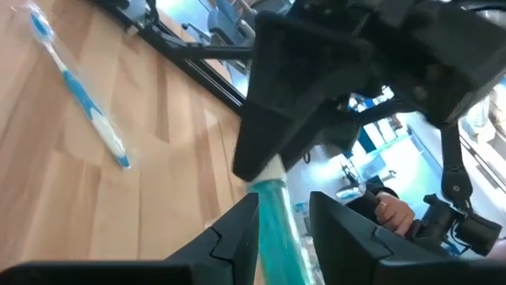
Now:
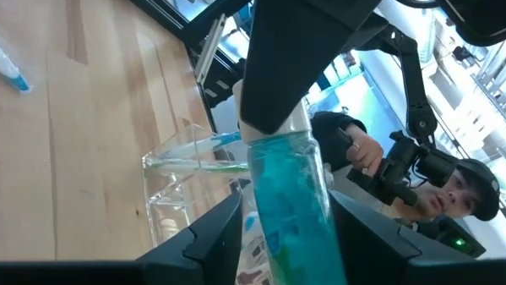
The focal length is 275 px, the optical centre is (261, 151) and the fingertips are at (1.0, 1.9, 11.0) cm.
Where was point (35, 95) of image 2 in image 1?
[133, 171]
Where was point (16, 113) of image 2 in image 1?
[120, 187]
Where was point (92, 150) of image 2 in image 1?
[167, 217]
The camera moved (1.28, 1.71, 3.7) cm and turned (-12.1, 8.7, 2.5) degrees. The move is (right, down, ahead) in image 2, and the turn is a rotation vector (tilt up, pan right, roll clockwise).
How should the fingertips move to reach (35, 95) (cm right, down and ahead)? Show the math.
In image 1: (133, 171)
Lens distortion: small
Corrected for the turn = (133, 171) rotated by (12.1, -8.7, -2.5) degrees = (77, 119)
Parallax in x = 77 − 35 = 42 px
Pixels from centre = 77 − 261 = -184 px
Depth = (focal length × move right − pixels from centre × move ahead) ÷ parallax = (275 × 1.28 − (-184) × 3.7) ÷ 42 = (352 − (-680.8)) ÷ 42 = 1032.8 ÷ 42 = 24.6 cm
Right of the camera ≈ -20.6 cm
Down from the camera ≈ -5.0 cm
Offset = (right, down, depth) − fingertips = (-20.6, -5.0, 24.6) − (1.0, 1.9, 11.0) = (-21.6, -6.9, 13.6) cm
Would closing now pinch that exact spot? no
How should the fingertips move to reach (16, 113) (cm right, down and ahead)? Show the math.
In image 1: (120, 187)
Lens distortion: small
Corrected for the turn = (120, 187) rotated by (12.1, -8.7, -2.5) degrees = (64, 137)
Parallax in x = 64 − 16 = 48 px
Pixels from centre = 64 − 261 = -197 px
Depth = (focal length × move right − pixels from centre × move ahead) ÷ parallax = (275 × 1.28 − (-197) × 3.7) ÷ 48 = (352 − (-728.9)) ÷ 48 = 1080.9 ÷ 48 = 22.5 cm
Right of the camera ≈ -20.4 cm
Down from the camera ≈ -3.1 cm
Offset = (right, down, depth) − fingertips = (-20.4, -3.1, 22.5) − (1.0, 1.9, 11.0) = (-21.4, -5.0, 11.5) cm
Would closing now pinch that exact spot? no
